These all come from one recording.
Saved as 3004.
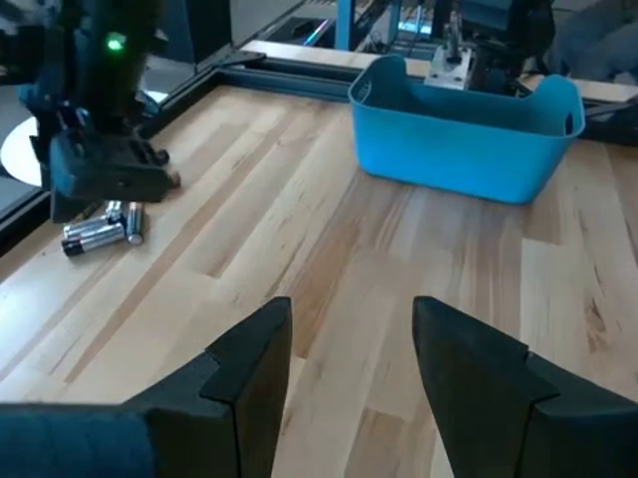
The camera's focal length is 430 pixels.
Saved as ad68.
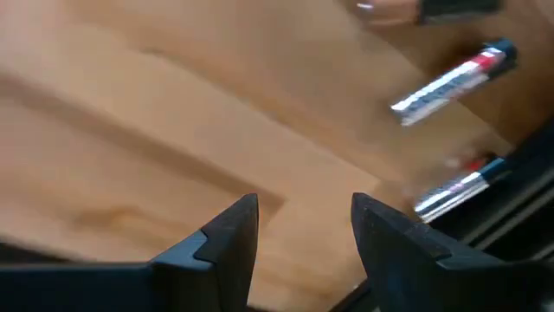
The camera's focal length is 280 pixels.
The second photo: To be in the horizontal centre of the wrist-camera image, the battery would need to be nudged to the left.
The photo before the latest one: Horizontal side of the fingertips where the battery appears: left
